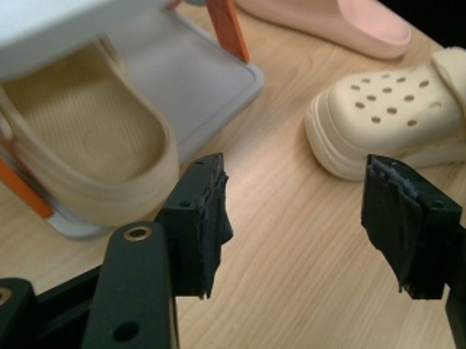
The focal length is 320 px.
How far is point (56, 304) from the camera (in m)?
0.07
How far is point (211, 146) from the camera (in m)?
0.29
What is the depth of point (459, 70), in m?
0.28
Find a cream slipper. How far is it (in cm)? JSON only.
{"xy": [92, 141], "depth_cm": 22.2}
